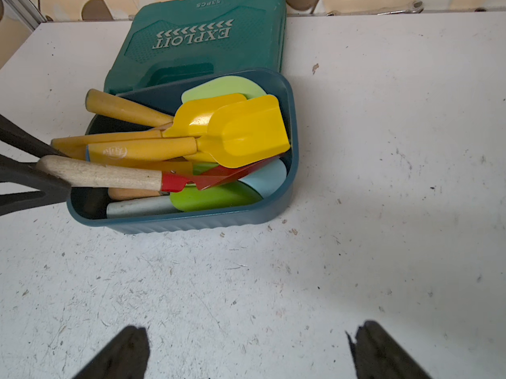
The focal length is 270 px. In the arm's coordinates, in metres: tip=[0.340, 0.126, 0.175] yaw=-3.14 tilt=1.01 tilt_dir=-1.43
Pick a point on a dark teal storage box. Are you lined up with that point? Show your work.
Dark teal storage box: pixel (89, 199)
Where the gripper would land if lowered straight down: (287, 351)
Gap right in the picture: about -0.204 m
Gap up in the picture: about 0.133 m
Picture right, in the arm's axes = (cos(yaw), sin(yaw)) = (cos(-3.14), sin(-3.14)) = (-1.000, -0.002)
Picture up, in the arm's axes = (-sin(yaw), cos(yaw)) = (0.002, -1.000)
Move = gap right * picture right + gap up * picture up = -0.204 * (-1.000, -0.002) + 0.133 * (0.002, -1.000) = (0.204, -0.133) m
Target = tip + move = (0.340, 0.126) + (0.204, -0.133) = (0.544, -0.007) m
Distance to move = sqrt(0.204^2 + (-0.133)^2) = 0.244 m
Lined up (within 0.02 m)? 0.244 >= 0.02, so no
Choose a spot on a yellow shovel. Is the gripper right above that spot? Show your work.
Yellow shovel: pixel (244, 136)
Where the gripper would land if lowered straight down: (287, 351)
Gap right in the picture: about -0.026 m
Gap up in the picture: about 0.179 m
Picture right, in the arm's axes = (cos(yaw), sin(yaw)) = (cos(-3.14), sin(-3.14)) = (-1.000, -0.002)
Picture up, in the arm's axes = (-sin(yaw), cos(yaw)) = (0.002, -1.000)
Move = gap right * picture right + gap up * picture up = -0.026 * (-1.000, -0.002) + 0.179 * (0.002, -1.000) = (0.026, -0.179) m
Target = tip + move = (0.340, 0.126) + (0.026, -0.179) = (0.366, -0.053) m
Distance to move = sqrt(0.026^2 + (-0.179)^2) = 0.181 m
Lined up (within 0.02 m)? 0.181 >= 0.02, so no
